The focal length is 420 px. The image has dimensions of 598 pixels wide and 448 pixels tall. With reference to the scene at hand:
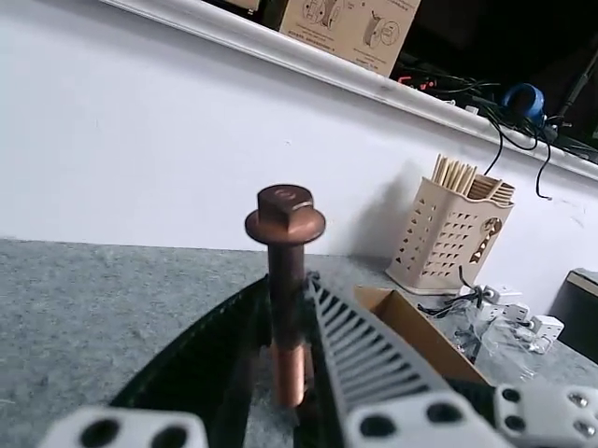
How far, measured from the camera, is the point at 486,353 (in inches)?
19.81

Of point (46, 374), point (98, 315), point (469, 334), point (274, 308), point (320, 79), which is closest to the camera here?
point (274, 308)

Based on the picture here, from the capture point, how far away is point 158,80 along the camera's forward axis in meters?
0.421

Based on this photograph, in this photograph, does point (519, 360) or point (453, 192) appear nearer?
point (519, 360)

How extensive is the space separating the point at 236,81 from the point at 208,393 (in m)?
0.426

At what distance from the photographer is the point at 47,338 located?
1.019 feet

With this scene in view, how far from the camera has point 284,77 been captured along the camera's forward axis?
1.589 feet

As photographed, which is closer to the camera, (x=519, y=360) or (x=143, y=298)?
(x=143, y=298)

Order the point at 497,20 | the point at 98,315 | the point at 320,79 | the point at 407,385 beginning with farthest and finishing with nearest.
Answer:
the point at 497,20 > the point at 320,79 > the point at 98,315 > the point at 407,385

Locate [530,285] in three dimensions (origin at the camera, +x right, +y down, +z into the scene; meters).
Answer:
(0.530, 0.136, 0.970)

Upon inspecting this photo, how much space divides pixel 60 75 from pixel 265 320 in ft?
1.218

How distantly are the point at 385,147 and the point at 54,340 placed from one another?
47.1cm

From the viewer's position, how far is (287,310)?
11.9cm

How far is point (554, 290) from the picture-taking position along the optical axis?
104.3cm

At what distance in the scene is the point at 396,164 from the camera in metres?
0.636

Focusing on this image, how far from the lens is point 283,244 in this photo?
10.6 centimetres

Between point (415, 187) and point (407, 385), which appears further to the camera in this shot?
point (415, 187)

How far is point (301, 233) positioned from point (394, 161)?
55.4 centimetres

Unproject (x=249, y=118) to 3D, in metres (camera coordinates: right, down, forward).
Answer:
(-0.057, -0.125, 0.486)

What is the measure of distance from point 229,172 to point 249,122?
63 mm

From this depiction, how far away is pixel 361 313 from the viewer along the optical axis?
103mm

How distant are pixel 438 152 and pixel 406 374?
63.8 cm

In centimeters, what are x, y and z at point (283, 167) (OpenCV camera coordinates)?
(-2.0, -7.5, 54.0)
